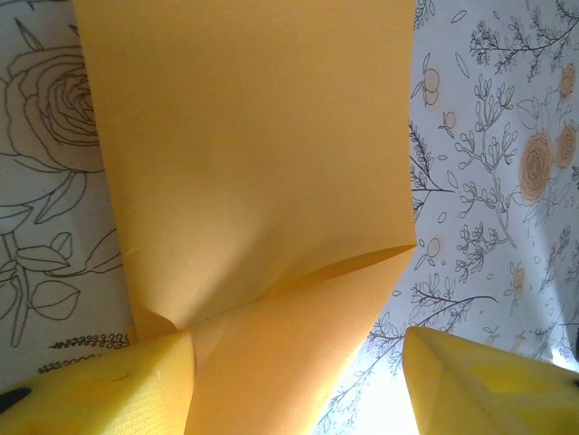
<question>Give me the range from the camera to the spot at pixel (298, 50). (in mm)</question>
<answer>92</answer>
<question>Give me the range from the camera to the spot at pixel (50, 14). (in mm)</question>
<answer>70</answer>
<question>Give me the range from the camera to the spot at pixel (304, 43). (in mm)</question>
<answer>93</answer>
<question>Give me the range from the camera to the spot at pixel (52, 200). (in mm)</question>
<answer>75</answer>
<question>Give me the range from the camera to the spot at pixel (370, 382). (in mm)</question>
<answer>146</answer>
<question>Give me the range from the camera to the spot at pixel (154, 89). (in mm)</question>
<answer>75</answer>
